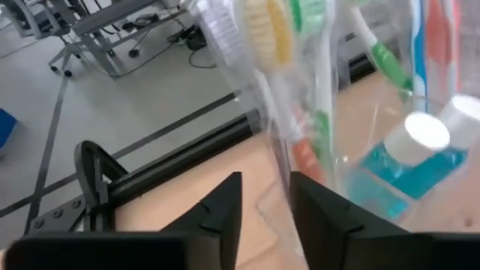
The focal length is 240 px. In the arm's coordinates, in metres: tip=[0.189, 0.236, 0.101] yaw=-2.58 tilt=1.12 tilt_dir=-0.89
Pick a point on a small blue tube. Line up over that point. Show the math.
Small blue tube: pixel (412, 153)
Where the gripper would land: (286, 256)
Error right in the picture ≈ 0.075 m
Error up in the picture ≈ 0.018 m
Picture right, in the arm's axes = (cos(yaw), sin(yaw)) = (cos(-2.58), sin(-2.58)) = (-0.846, -0.533)
Picture up, in the arm's axes = (-sin(yaw), cos(yaw)) = (0.533, -0.846)
Move = error right × picture right + error up × picture up = 0.075 × (-0.846, -0.533) + 0.018 × (0.533, -0.846) = (-0.054, -0.055) m
New position = tip + move = (0.189, 0.236) + (-0.054, -0.055) = (0.135, 0.181) m
Distance to move = √((-0.054)² + (-0.055)²) = 0.077 m
Already lined up (within 0.02 m)? 0.077 ≥ 0.02, so no
